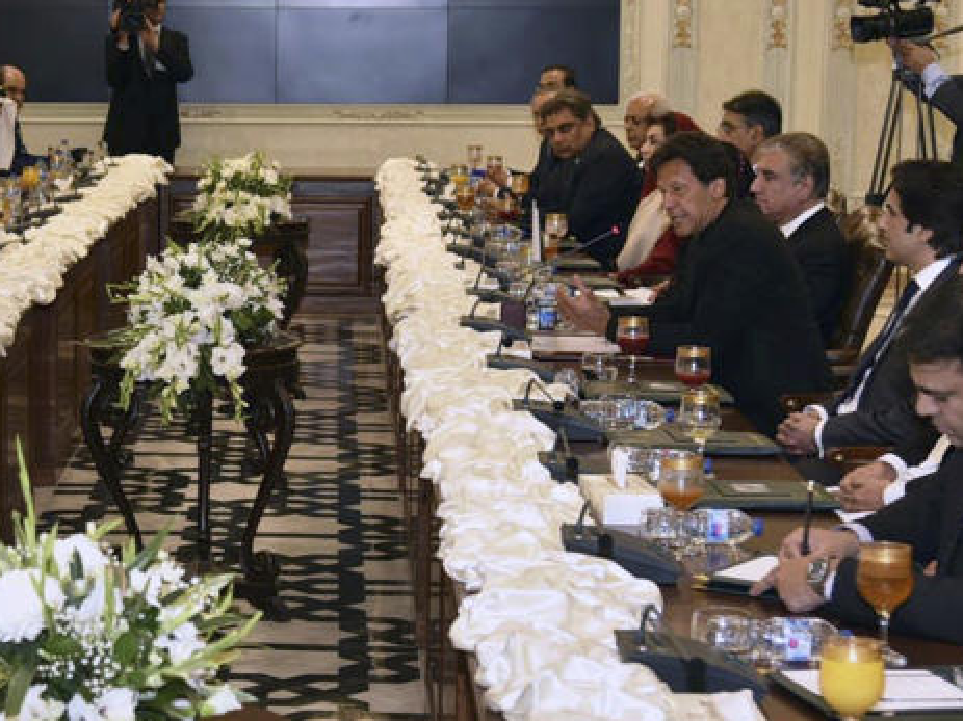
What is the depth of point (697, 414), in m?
4.707
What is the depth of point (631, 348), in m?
5.850
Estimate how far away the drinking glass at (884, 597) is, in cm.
304.3
